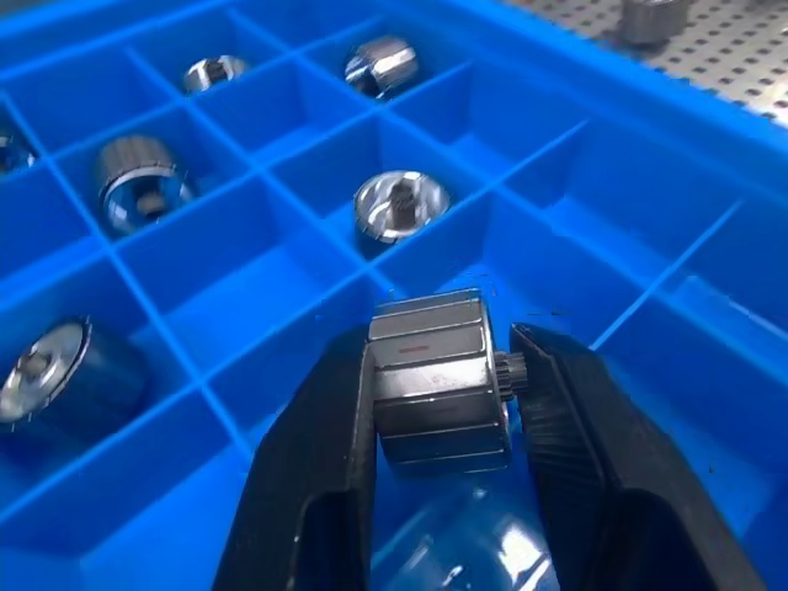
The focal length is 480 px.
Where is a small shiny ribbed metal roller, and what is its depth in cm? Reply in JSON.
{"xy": [143, 185], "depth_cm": 17.0}
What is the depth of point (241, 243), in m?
0.169
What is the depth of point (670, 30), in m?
0.284
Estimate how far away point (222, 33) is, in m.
0.224
